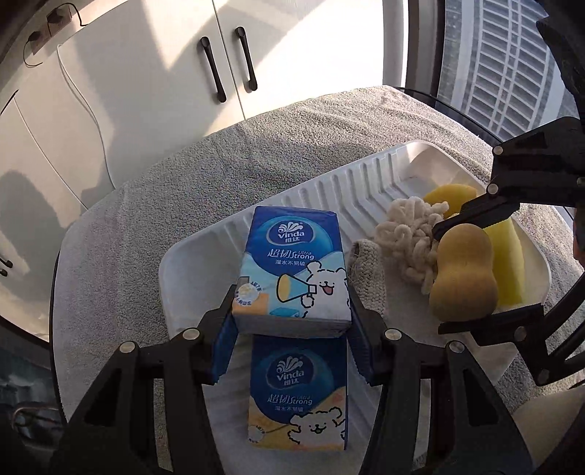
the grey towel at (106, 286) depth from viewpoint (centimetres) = 17.5
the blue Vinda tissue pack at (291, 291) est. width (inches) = 1.9
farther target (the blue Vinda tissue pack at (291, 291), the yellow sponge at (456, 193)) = yellow sponge
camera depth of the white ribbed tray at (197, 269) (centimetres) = 15.6
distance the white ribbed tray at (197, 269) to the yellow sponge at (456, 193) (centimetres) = 20.7
